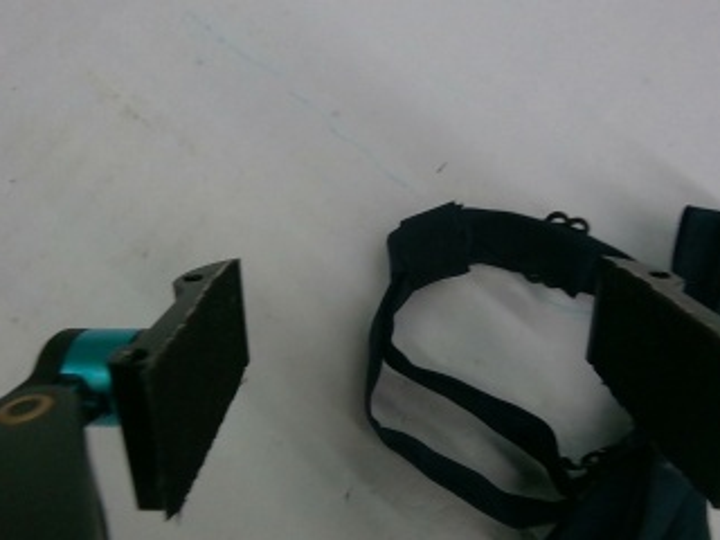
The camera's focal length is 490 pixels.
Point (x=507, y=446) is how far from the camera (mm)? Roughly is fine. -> ~134 mm
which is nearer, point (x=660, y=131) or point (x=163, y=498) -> Point (x=163, y=498)
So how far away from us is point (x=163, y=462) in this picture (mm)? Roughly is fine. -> ~66 mm
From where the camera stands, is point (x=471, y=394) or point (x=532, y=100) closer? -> Point (x=471, y=394)
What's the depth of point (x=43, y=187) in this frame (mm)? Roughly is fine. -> ~153 mm
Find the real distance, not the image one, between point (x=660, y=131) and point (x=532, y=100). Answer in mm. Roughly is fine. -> ~42 mm
